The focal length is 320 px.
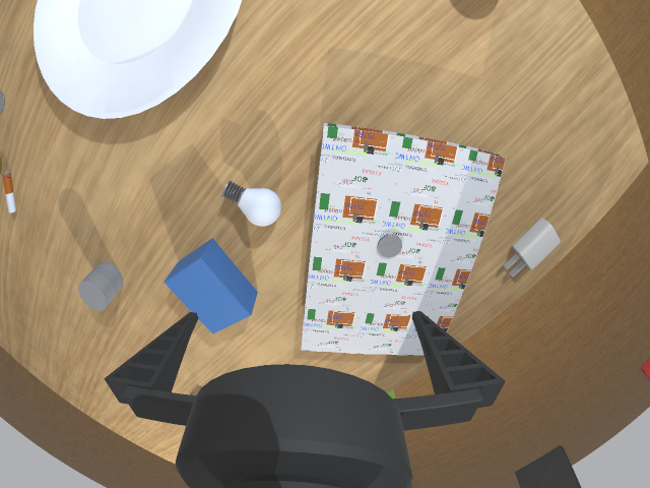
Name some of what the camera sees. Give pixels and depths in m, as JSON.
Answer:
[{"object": "cylinder", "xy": [101, 286], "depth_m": 0.241}, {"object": "block", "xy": [212, 287], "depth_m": 0.236}, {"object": "battery", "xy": [9, 191], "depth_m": 0.217}, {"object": "plug", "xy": [533, 246], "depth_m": 0.241}, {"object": "book", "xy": [406, 206], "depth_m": 0.222}, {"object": "bulb", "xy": [255, 202], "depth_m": 0.215}]

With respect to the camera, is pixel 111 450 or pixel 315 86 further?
pixel 111 450

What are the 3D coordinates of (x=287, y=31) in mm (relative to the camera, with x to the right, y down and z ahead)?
(-25, -145, 184)

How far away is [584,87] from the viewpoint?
191 millimetres

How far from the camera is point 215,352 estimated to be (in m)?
0.318

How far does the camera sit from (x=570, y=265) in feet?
3.267

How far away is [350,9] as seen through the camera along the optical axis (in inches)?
6.95

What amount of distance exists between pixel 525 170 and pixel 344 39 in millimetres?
179

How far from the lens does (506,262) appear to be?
262 mm

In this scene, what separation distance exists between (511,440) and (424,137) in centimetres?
237.6

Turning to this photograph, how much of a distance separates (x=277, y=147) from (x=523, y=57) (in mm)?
206

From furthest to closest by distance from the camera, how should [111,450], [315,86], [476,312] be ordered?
[111,450] → [476,312] → [315,86]

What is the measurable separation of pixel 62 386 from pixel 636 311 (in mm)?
2334

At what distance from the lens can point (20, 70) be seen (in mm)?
171

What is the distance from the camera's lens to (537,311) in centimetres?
109.4

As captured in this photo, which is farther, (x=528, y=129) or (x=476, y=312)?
(x=476, y=312)

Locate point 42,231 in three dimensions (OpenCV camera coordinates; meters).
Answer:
(-0.303, -0.014, 0.248)

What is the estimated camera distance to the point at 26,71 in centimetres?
17.3
